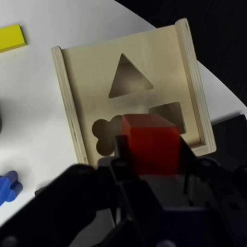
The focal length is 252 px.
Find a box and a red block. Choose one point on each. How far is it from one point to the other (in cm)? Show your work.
Box: pixel (117, 107), depth ≈ 25.5 cm
Red block: pixel (151, 144), depth ≈ 14.5 cm
Offset in the image plane ≈ 3.2 cm
Depth offset = 25.5 − 14.5 = 11.0 cm
Total distance = √(offset in the image plane² + depth offset²) = √(3.2² + 11.0²) = 11.5 cm
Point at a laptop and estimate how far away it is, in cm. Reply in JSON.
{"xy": [237, 140], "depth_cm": 39.9}
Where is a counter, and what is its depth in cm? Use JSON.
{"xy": [31, 82], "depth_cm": 37.2}
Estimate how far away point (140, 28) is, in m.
0.38
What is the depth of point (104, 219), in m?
0.38
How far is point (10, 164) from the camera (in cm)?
37.3
